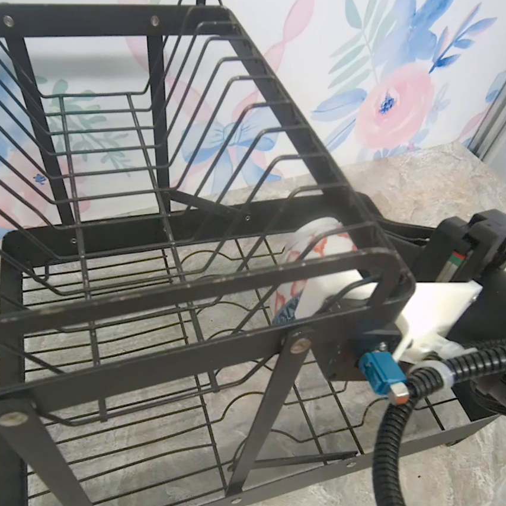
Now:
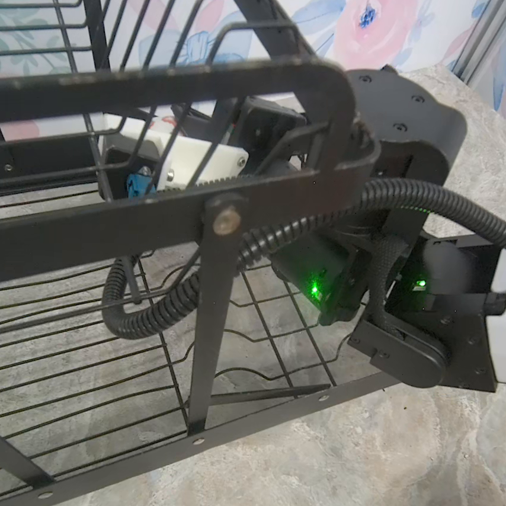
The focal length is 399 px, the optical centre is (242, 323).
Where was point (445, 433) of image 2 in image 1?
[459, 504]
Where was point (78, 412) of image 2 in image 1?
[112, 470]
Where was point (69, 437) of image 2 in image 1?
[103, 489]
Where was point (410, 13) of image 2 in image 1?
[427, 100]
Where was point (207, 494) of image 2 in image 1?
out of view
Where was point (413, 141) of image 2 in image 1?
moved
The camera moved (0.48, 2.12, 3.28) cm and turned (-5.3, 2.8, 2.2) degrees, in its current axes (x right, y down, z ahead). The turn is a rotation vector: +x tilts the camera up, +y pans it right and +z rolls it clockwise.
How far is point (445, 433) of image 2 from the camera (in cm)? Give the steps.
Same point in image 1: (459, 504)
Lens distortion: small, but non-square pixels can throw off triangulation
Estimated depth ≈ 35.8 cm
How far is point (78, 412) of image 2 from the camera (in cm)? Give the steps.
Same point in image 1: (112, 470)
Lens distortion: small, but non-square pixels can throw off triangulation
Estimated depth ≈ 31.5 cm
